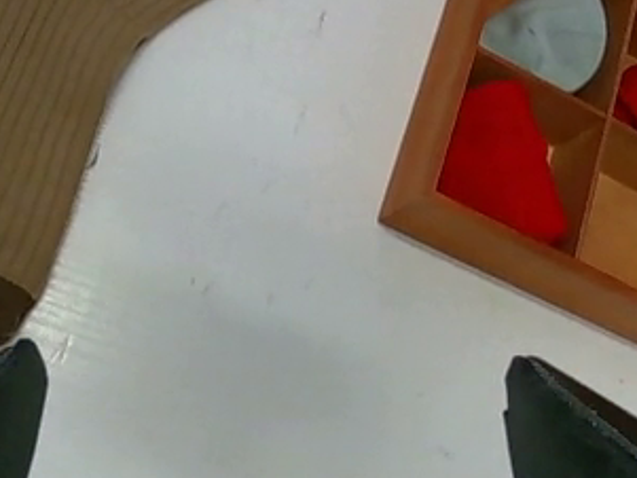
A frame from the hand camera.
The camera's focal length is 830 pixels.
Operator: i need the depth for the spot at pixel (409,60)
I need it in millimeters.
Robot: 467
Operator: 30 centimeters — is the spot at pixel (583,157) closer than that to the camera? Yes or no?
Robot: no
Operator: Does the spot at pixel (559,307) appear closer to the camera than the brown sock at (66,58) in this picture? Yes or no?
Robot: no
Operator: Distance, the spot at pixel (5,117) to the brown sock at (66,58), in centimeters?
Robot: 4.1
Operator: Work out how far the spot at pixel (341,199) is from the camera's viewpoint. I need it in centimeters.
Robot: 43.2
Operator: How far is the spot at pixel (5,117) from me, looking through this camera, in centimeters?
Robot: 37.6
